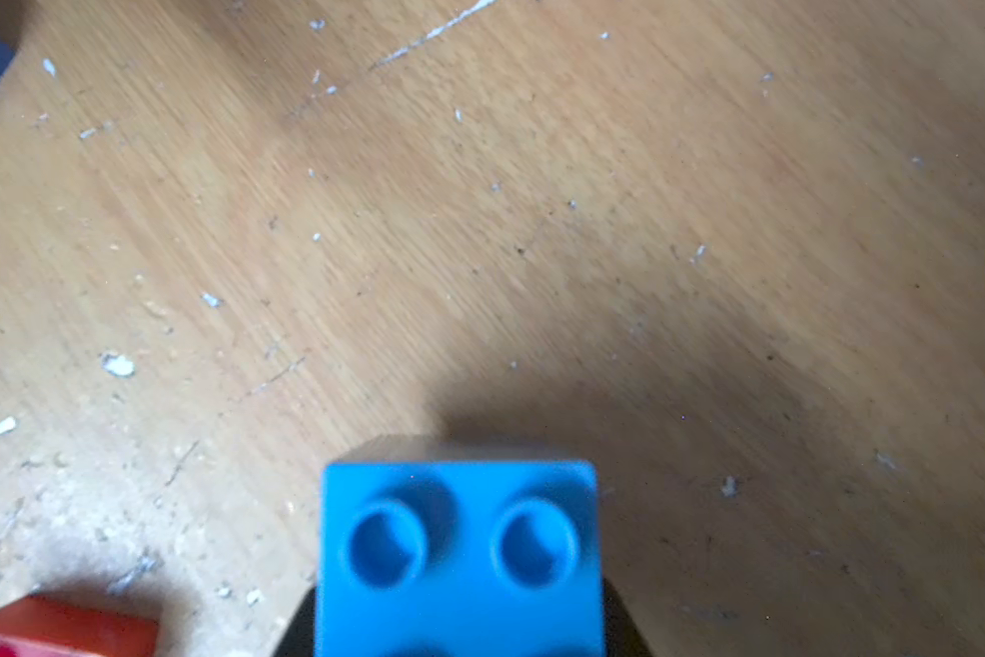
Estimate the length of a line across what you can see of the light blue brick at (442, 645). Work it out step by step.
Physical size: about 3.1 cm
Edges: (315, 645), (603, 645)
Size in pixels = 603 - 315 = 288 px
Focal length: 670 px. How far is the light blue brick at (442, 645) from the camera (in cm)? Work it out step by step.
Distance = focal length * physical size / size in pixels = 670 * 3.1 / 288 = 7.2 cm
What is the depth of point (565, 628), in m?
0.072
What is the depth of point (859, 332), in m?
0.145
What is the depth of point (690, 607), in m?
0.137
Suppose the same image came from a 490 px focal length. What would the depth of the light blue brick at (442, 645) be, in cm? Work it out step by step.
Distance = focal length * physical size / size in pixels = 490 * 3.1 / 288 = 5.3 cm
